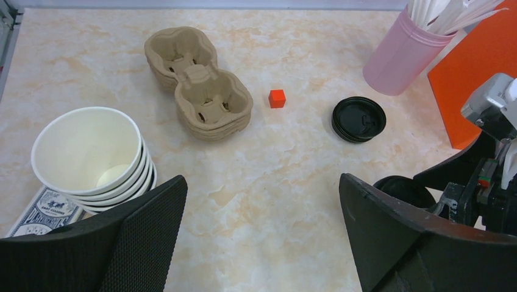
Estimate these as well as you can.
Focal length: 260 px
Do you know how wide the lid at pixel column 358, row 114 is in cm? 10.1
Report the depth value at the lid at pixel column 358, row 114. (in cm) 50.7
